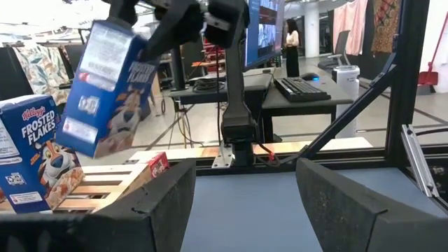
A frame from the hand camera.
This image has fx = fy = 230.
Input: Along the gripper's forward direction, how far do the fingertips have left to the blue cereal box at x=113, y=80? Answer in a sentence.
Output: The forward offset of the blue cereal box at x=113, y=80 from the gripper's fingertips along the gripper's axis is 105 mm.
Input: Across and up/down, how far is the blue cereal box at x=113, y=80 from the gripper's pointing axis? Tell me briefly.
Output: Shift 110 mm left and 27 mm up.
